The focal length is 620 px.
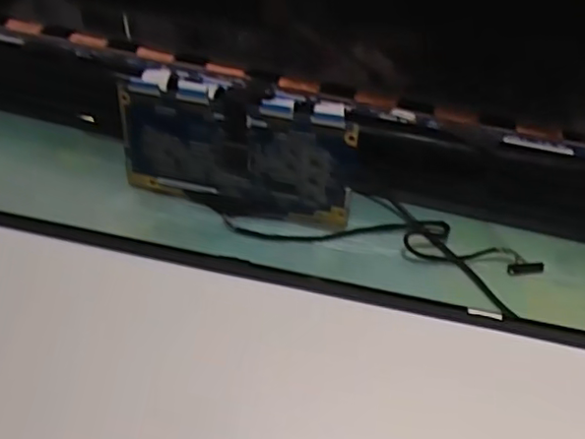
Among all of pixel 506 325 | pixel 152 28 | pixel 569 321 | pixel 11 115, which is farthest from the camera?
pixel 152 28

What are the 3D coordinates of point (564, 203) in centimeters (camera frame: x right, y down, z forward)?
(23.1, -1.4, 52.6)

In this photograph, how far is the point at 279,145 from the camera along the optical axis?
19.59 inches

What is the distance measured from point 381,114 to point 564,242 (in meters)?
0.20

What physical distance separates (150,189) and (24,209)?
0.11 m

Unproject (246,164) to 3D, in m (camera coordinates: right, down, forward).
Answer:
(-0.038, -0.046, 0.517)

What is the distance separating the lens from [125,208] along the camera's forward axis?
1.760 feet

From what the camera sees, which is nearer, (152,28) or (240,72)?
(240,72)

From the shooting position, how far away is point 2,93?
0.65m

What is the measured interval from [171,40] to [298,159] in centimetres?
177.7

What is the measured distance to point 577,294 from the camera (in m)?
0.49

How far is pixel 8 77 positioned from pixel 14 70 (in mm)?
15

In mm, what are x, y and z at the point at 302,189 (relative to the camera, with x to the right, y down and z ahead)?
(9, -25, 514)

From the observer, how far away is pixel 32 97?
0.65 metres

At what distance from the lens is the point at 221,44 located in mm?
2154

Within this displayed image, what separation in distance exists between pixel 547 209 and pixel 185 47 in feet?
5.96

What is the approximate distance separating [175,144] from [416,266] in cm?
22.5

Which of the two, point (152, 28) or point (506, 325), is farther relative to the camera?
point (152, 28)

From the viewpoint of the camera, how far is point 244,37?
6.977 feet

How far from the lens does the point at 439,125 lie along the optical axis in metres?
0.52

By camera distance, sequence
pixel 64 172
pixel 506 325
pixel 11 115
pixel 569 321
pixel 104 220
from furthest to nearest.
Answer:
pixel 11 115 > pixel 64 172 > pixel 104 220 > pixel 569 321 > pixel 506 325

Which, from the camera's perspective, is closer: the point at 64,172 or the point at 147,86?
the point at 147,86

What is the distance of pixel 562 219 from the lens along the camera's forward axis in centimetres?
53.8
